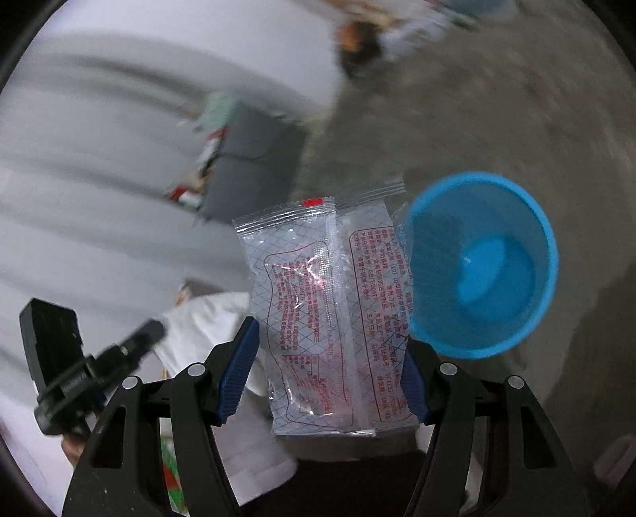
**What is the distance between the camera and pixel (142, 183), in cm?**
Approx. 97.0 centimeters

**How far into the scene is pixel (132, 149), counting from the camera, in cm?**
Approx. 89.3 centimeters

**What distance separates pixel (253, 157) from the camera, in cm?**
Approx. 102.3 centimeters

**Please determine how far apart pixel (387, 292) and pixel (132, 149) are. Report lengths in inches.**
Approx. 55.7 inches

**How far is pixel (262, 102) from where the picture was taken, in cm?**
Approx. 102.2 centimeters

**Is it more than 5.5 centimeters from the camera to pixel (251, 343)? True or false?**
True

